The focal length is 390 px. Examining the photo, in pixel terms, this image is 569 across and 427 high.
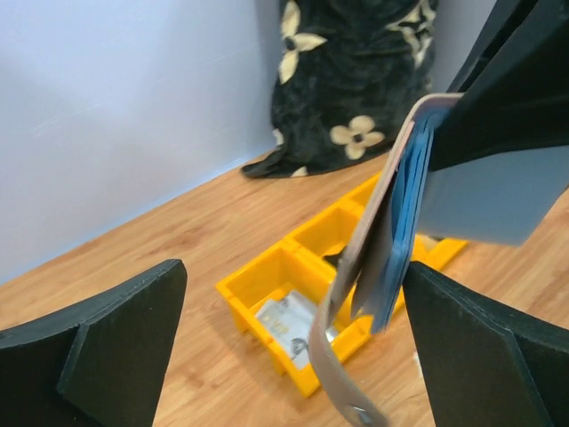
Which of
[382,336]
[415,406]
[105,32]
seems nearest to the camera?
[415,406]

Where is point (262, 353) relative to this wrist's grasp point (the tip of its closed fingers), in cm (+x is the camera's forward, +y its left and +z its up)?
(36.5, 3.2, -16.8)

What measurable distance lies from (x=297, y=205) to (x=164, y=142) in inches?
11.93

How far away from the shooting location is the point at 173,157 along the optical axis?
32.25 inches

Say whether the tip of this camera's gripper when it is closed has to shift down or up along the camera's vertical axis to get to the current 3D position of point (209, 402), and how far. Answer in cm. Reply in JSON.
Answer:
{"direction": "down", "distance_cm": 21.5}

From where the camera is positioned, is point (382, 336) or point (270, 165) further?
point (270, 165)

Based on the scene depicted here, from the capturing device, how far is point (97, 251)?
0.745m

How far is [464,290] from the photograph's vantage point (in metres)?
0.107

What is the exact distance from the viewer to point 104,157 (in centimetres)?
73.8

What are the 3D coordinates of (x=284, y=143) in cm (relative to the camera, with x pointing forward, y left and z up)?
(80.2, -0.1, 14.5)

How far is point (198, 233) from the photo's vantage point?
0.735 metres

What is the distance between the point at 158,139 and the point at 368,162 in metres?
0.439

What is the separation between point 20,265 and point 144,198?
0.256 metres

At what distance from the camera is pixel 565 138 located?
134mm

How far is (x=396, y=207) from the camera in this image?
132 mm

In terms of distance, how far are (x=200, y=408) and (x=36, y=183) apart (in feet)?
1.634

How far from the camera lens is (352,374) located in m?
0.470

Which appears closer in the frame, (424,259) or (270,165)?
(424,259)

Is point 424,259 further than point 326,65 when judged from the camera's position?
No

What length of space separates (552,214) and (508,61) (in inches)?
24.56

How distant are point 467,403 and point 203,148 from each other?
812mm

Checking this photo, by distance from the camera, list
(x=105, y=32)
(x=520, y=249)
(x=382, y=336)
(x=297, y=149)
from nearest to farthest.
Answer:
(x=382, y=336) → (x=520, y=249) → (x=105, y=32) → (x=297, y=149)

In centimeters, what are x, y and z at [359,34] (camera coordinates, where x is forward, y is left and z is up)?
(68.3, -13.4, 32.0)

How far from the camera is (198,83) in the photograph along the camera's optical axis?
0.785m

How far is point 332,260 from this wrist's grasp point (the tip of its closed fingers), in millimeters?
469

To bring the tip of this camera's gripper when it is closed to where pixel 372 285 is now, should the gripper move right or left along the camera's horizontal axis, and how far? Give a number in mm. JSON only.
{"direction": "right", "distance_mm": 31}

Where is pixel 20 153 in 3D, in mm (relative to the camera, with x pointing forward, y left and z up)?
(656, 449, 102)
